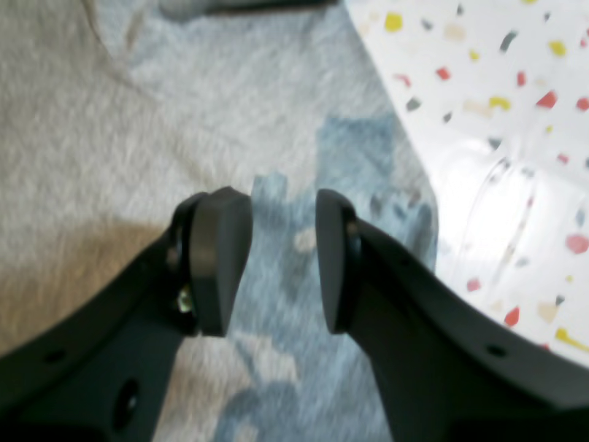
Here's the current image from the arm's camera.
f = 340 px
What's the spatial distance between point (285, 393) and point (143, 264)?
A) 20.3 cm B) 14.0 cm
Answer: B
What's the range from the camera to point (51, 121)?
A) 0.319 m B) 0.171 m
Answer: B
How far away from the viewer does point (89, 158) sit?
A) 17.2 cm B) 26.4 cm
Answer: A
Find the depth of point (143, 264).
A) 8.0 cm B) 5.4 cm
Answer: A
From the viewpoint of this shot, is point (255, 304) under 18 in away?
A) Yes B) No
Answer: A
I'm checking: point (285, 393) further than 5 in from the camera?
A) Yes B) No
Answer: A
